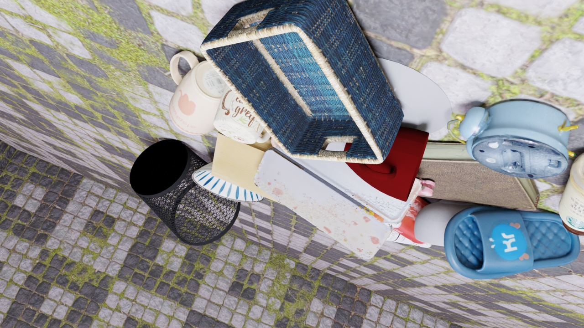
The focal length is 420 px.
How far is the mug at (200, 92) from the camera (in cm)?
60.6
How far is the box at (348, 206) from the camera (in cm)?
60.2
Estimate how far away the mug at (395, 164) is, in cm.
50.1
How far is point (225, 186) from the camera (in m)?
0.96
